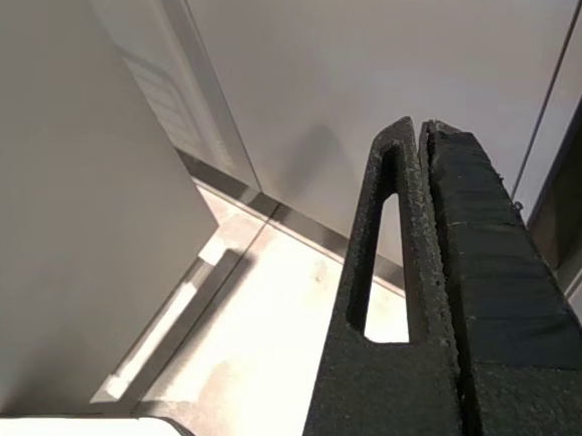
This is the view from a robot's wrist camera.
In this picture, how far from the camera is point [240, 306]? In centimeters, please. about 88.3 cm
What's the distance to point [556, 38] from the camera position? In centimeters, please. about 33.3 cm
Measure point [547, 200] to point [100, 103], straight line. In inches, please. about 15.1 in
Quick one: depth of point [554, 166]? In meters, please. about 0.440 m
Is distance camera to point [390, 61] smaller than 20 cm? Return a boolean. false
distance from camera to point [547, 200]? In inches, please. about 19.0 in
